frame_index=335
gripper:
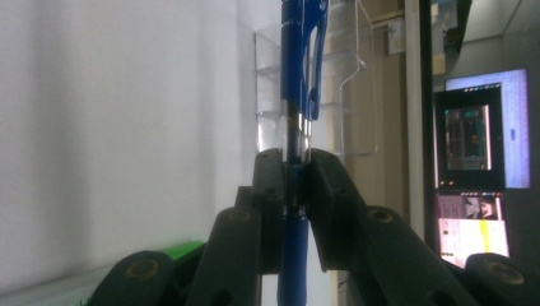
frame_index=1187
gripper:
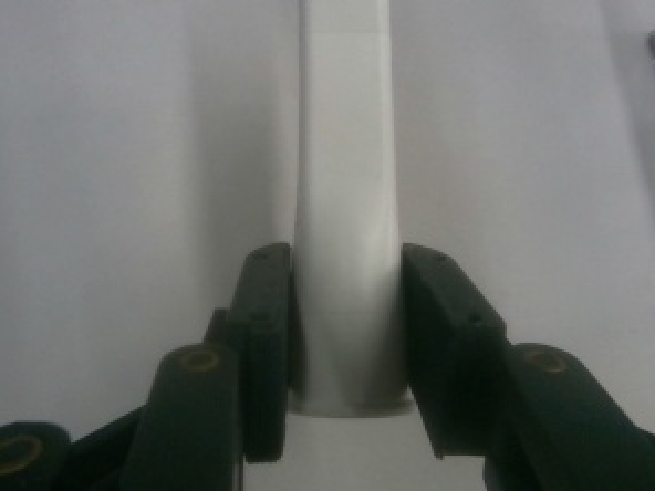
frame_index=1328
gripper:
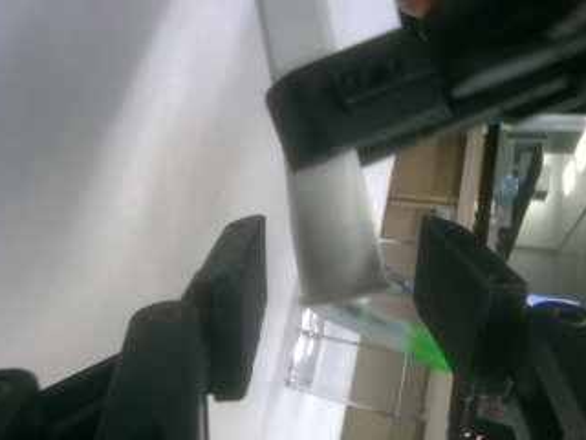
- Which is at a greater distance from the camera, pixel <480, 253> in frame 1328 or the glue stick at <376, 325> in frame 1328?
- The glue stick at <376, 325> in frame 1328, by depth.
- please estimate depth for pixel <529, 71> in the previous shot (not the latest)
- I'd estimate 196 mm.
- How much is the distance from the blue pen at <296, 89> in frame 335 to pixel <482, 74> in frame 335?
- I get 4142 mm.
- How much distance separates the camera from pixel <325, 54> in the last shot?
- It's about 105 mm away.
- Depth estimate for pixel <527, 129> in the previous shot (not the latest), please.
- 191 mm or so.
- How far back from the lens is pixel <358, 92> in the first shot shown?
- 1611 mm from the camera.
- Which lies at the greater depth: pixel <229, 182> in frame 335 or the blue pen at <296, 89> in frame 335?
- pixel <229, 182> in frame 335
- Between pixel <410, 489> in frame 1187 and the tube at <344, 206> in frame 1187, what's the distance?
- I'd say 109 mm.
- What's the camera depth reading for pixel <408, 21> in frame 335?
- 1364 mm, roughly.
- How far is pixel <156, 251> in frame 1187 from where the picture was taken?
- It's roughly 129 mm from the lens.
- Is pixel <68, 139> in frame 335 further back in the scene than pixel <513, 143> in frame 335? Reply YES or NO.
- NO
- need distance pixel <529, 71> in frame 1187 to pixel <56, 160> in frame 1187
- The distance is about 175 mm.
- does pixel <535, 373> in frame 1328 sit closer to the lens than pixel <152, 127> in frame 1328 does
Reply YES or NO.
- YES
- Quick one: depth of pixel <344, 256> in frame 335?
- About 74 mm from the camera.
